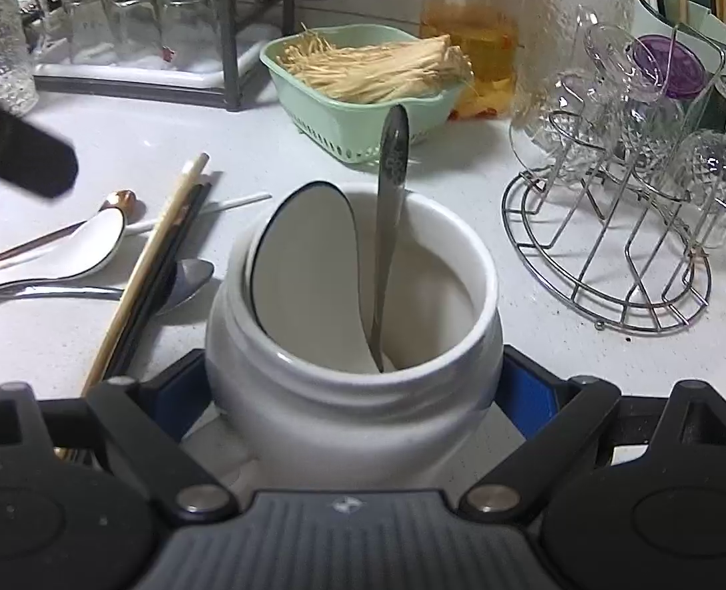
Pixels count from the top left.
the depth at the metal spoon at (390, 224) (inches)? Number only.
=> 5.1
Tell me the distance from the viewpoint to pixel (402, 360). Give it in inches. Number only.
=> 6.1
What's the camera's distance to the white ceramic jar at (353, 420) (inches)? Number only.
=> 3.8
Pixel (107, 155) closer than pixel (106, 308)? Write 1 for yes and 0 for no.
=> 0
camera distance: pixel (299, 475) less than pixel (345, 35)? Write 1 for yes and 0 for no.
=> 1
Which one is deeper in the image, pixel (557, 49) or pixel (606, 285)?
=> pixel (557, 49)
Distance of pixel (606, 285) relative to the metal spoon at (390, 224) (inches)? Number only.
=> 8.8
